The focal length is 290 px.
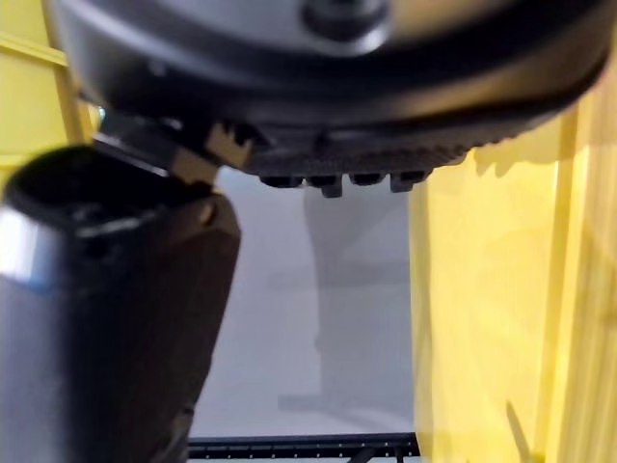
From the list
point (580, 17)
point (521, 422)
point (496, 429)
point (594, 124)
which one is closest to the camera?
point (580, 17)

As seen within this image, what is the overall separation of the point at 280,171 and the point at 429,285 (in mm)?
408

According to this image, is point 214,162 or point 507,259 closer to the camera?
point 214,162

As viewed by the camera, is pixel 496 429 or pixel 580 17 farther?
pixel 496 429

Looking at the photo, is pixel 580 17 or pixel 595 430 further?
pixel 595 430

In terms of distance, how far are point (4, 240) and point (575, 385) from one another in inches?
8.62

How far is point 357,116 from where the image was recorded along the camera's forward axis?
0.052m

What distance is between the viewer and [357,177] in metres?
0.107

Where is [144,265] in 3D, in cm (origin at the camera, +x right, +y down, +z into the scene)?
(-2.7, 0.4, 4.5)

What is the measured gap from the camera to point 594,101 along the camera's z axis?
128 mm

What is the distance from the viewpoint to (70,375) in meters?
0.043

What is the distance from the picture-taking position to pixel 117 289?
0.043 metres

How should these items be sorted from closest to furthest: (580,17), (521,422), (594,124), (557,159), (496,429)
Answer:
(580,17), (594,124), (557,159), (521,422), (496,429)

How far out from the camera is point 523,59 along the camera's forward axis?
4.6 cm

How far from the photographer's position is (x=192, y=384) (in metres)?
0.065

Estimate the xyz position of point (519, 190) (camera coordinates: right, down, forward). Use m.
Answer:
(0.130, -0.030, 0.186)

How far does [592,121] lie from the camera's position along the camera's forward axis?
130mm

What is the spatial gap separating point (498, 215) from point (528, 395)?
119mm

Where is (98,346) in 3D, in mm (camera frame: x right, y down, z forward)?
(-32, 16, 43)

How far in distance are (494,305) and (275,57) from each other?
0.246 m

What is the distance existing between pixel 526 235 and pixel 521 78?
16.5 centimetres

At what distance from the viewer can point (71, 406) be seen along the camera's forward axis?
4.4 cm
